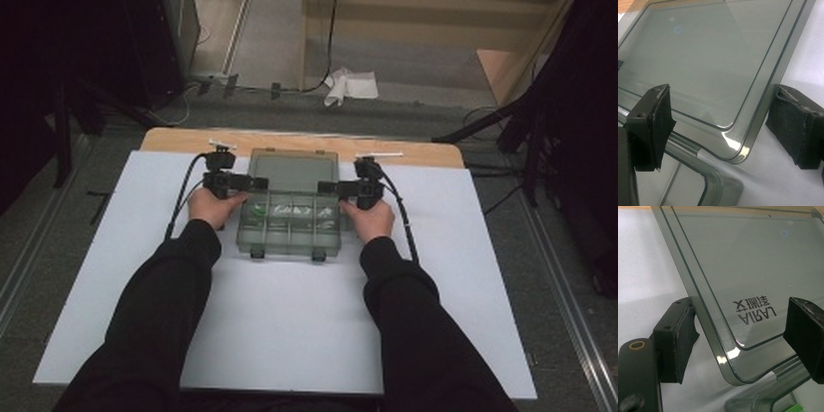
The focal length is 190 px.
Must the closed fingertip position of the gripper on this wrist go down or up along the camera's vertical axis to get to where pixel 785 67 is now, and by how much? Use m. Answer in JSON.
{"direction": "up", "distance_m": 0.028}

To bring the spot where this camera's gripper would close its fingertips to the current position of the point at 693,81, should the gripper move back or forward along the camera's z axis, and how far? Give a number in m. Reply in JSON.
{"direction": "forward", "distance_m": 0.031}

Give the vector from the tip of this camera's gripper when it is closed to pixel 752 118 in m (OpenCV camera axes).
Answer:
(0.016, 0.002, -0.012)

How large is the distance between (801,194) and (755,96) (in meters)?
0.052

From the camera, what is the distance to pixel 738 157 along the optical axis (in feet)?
0.350

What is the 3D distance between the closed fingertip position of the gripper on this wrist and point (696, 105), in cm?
2.4

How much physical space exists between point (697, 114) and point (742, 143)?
3.8 cm

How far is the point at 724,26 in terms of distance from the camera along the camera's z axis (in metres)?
0.155

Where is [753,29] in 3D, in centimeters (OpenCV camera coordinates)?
(2.4, -5.5, 14.0)

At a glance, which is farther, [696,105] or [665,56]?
[665,56]

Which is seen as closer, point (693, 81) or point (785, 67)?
point (785, 67)

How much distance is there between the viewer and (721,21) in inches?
6.31

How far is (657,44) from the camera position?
0.196m

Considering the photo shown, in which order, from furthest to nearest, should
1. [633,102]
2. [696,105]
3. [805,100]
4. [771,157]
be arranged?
[633,102], [696,105], [771,157], [805,100]

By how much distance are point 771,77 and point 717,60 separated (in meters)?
0.046

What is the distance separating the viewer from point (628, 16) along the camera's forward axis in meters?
0.262

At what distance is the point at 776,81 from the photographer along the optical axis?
0.109 metres

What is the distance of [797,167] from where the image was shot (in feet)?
0.315

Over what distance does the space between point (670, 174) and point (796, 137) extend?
0.283 ft

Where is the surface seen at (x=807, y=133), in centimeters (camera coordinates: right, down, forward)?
(3.2, 1.1, 7.2)

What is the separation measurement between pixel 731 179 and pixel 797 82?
0.066 m

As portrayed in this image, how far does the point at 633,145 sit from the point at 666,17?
18.3 cm

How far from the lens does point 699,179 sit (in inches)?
4.59

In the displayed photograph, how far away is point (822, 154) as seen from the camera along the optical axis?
7.3 cm

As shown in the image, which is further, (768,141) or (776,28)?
(776,28)

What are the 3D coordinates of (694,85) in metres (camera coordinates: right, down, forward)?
(-0.020, -0.013, 0.140)

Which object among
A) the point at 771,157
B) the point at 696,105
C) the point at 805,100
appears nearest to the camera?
the point at 805,100
